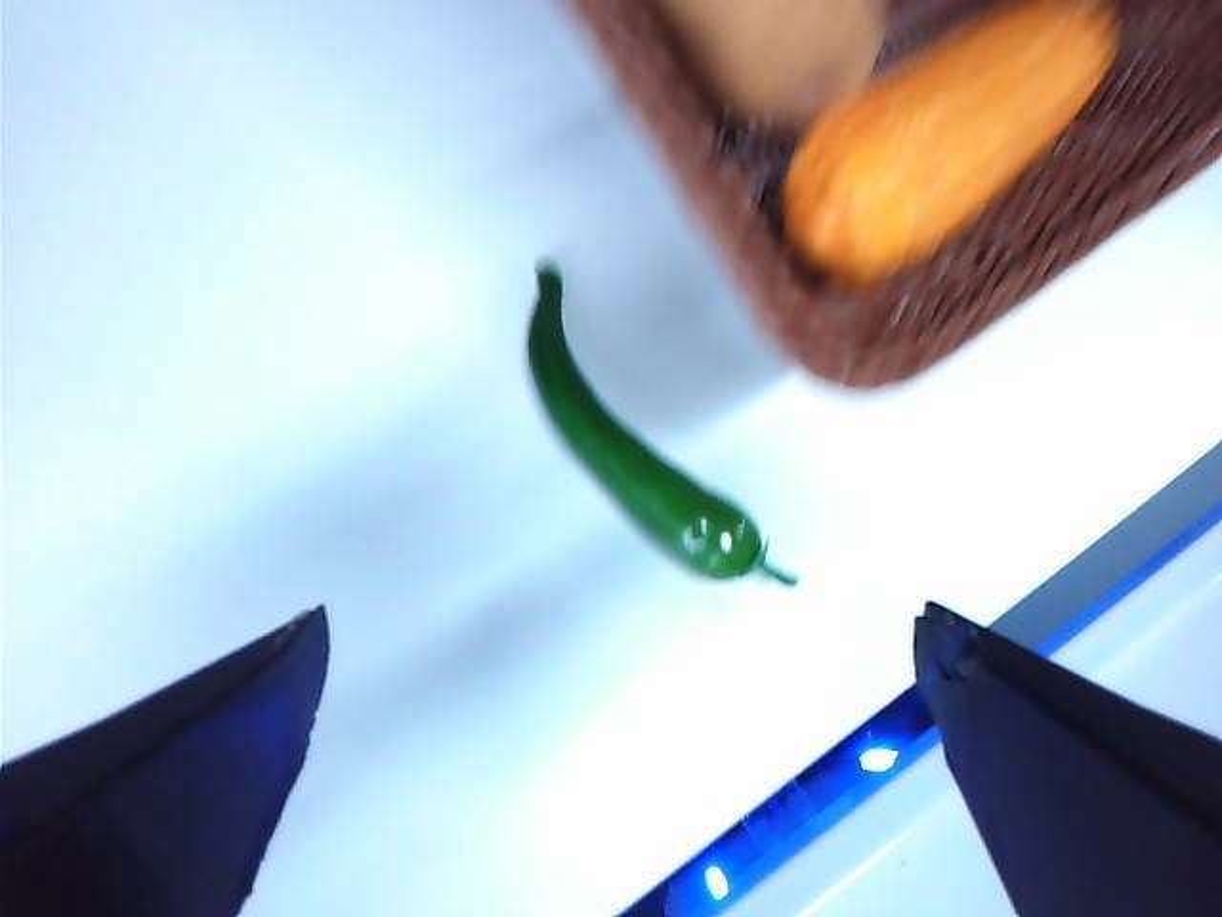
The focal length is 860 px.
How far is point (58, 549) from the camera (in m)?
0.338
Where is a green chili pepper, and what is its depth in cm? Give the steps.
Pixel: (629, 451)
Opposite edges: (531, 318), (733, 578)
Span in pixels = √((733 - 531)² + (578 - 318)²) = 329 px
Physical span ≈ 14.0 cm
Distance from the camera = focal length × physical span / span in pixels = 860 × 14.0 / 329 = 36.6 cm
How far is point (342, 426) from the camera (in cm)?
36.1
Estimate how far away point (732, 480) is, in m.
0.369
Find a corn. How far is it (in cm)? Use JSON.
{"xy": [948, 136], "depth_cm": 26.6}
